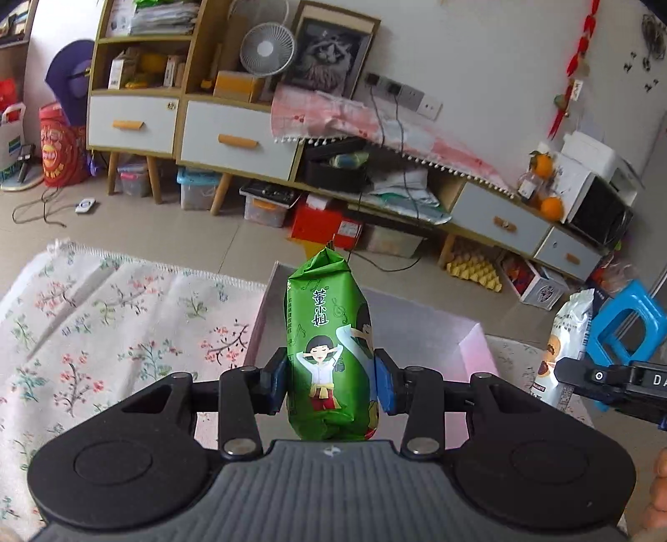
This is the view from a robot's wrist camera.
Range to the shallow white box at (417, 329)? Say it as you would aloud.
thirty-five centimetres
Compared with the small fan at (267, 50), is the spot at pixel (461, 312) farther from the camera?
yes
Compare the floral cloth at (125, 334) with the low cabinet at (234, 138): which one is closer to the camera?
the floral cloth
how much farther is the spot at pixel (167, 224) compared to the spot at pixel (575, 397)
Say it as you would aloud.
fifty-five centimetres
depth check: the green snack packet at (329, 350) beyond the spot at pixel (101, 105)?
no
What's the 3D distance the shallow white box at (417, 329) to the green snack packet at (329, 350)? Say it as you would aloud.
twenty-five centimetres
